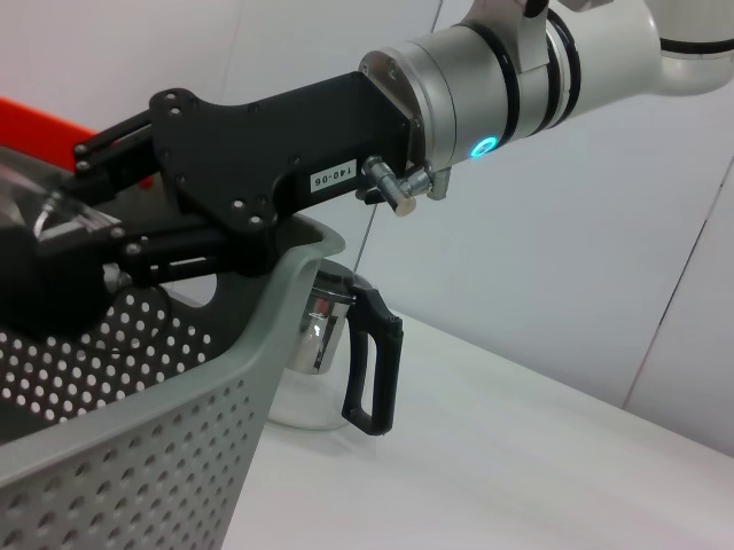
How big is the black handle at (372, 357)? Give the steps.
True span ≈ 11.0 cm
Opposite edges: (369, 434), (376, 290)
Apparent span = √((376 − 369)² + (434 − 290)²) = 144 px
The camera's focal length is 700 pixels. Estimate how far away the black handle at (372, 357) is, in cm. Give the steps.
Distance = focal length × true span / apparent span = 700 × 11.0 / 144 = 53.5 cm
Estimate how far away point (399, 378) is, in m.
0.723
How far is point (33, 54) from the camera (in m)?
0.848
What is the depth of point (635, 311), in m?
0.862
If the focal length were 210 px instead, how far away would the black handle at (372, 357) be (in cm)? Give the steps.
Distance = focal length × true span / apparent span = 210 × 11.0 / 144 = 16.0 cm
